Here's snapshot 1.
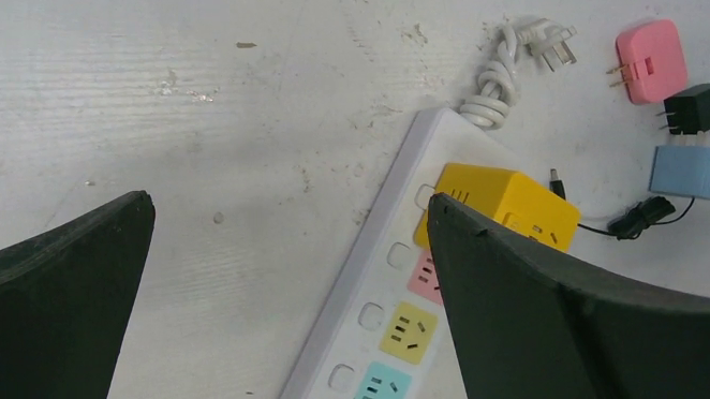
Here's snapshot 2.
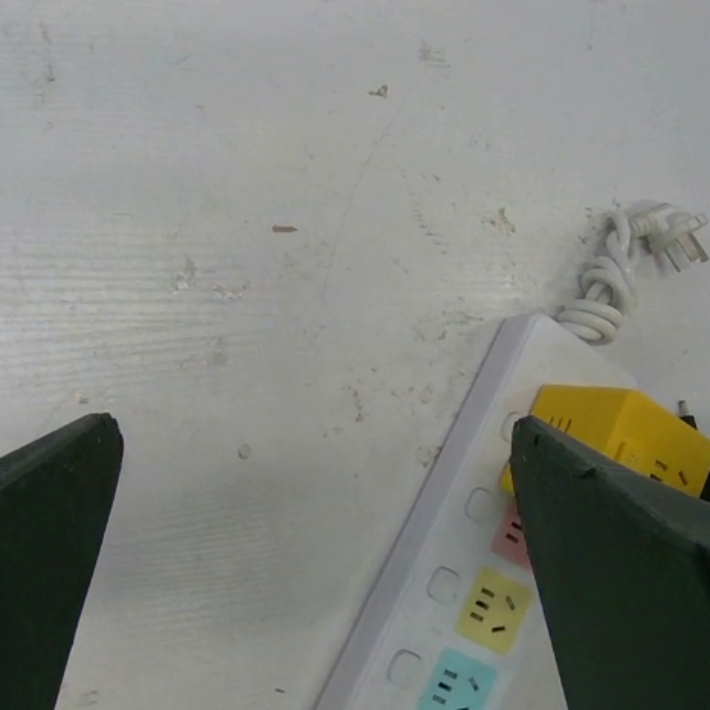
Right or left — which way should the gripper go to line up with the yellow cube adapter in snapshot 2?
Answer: right
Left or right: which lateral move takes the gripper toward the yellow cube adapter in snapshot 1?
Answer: right
